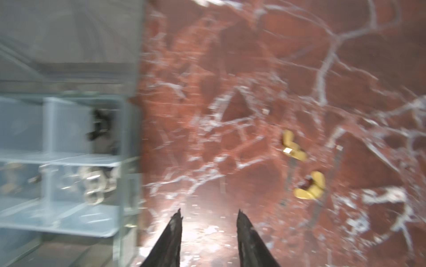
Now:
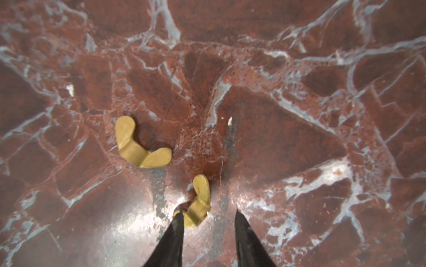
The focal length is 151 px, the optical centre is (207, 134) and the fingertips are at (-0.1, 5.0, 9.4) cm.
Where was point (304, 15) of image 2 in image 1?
[387, 108]
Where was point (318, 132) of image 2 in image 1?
[388, 168]
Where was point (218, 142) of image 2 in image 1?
[331, 157]
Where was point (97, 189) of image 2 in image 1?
[259, 163]
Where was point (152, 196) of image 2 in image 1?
[287, 176]
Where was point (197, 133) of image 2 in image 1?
[320, 149]
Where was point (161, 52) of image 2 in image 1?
[314, 106]
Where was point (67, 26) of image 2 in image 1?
[275, 85]
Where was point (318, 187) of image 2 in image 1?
[384, 201]
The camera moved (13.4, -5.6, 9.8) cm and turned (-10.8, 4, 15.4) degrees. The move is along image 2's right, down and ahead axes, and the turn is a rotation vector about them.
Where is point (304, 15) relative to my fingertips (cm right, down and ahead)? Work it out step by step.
Same point in image 1: (387, 108)
Lens distortion: small
Without the rotation = (387, 108) rotated by (10.8, -4, -15.4) degrees = (360, 34)
Parallax in x = 360 - 304 = 56 px
Pixels from centre = 360 - 207 = 153 px
Depth = (focal length × move right - pixels from centre × move ahead) / parallax = (151 × 13.4 - 153 × 9.8) / 56 = (2023.4 - 1499.4) / 56 = 524 / 56 = 9.4 cm
Right of the camera ≈ 6.1 cm
Down from the camera ≈ -7.0 cm
Offset = (right, down, depth) - fingertips = (6.1, -7.0, 9.4) - (-0.1, 5.0, 9.4) = (6.2, -12.0, 0.0) cm
If I closed now, would that point be between the fingertips? no
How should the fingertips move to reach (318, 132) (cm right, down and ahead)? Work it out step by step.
Same point in image 1: (388, 168)
Lens distortion: small
Without the rotation = (388, 168) rotated by (10.8, -4, -15.4) degrees = (364, 94)
Parallax in x = 364 - 318 = 46 px
Pixels from centre = 364 - 207 = 157 px
Depth = (focal length × move right - pixels from centre × move ahead) / parallax = (151 × 13.4 - 157 × 9.8) / 46 = (2023.4 - 1538.6) / 46 = 484.8 / 46 = 10.5 cm
Right of the camera = (x - centre x) × depth / focal length = (318 - 207) × 10.5 / 151 = 7.7 cm
Down from the camera = (y - centre y) × depth / focal length = (132 - 134) × 10.5 / 151 = -0.1 cm
Offset = (right, down, depth) - fingertips = (7.7, -0.1, 10.5) - (-0.1, 5.0, 9.4) = (7.8, -5.1, 1.1) cm
If I closed now, would that point be between the fingertips? no
